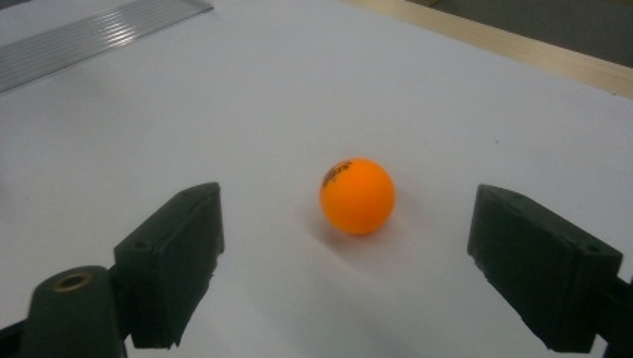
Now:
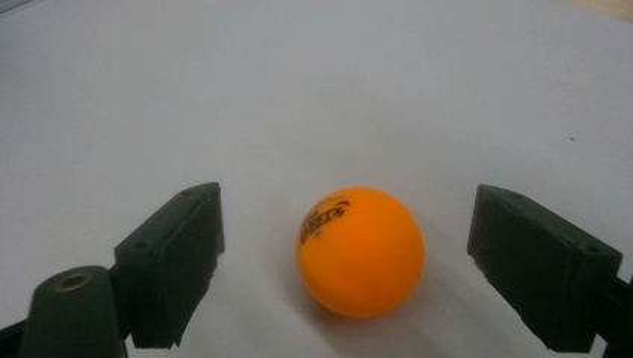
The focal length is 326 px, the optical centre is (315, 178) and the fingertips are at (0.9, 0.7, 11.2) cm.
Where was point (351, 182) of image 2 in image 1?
[354, 156]
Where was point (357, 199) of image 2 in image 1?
[358, 163]
